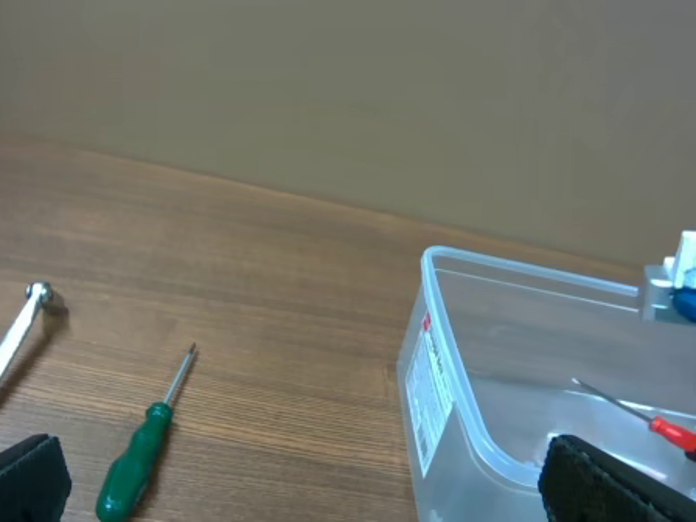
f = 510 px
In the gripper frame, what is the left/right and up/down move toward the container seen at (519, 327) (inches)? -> right: 6.0 and down: 4.7
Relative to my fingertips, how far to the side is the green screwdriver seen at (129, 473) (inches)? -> left: 3.5
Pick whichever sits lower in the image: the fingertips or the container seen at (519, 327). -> the fingertips
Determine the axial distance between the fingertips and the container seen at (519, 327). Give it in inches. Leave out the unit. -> 9.6
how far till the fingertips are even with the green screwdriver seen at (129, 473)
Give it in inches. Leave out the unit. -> 4.4
